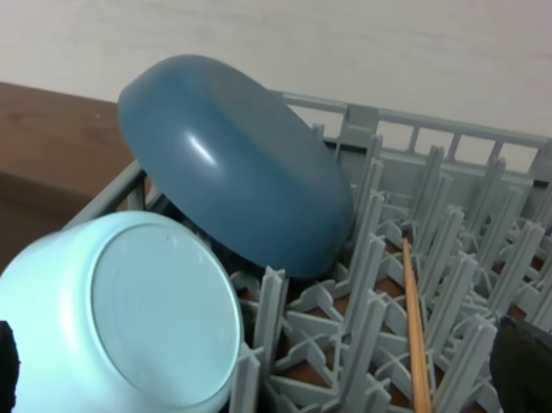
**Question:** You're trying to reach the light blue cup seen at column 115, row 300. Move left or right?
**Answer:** Left.

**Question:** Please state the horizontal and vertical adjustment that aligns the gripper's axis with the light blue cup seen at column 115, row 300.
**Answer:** Left 2.2 in, down 1.7 in.

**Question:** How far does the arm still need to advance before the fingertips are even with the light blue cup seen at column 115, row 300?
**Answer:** Roughly 3.0 in.

